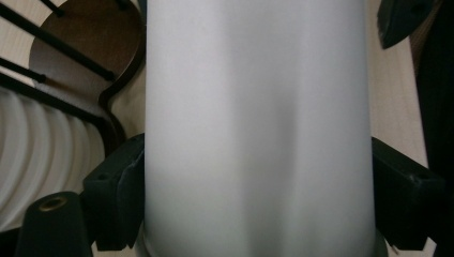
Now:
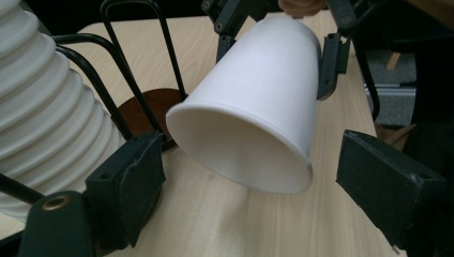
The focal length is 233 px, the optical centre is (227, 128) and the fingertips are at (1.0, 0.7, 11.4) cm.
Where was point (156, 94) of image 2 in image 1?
[82, 5]
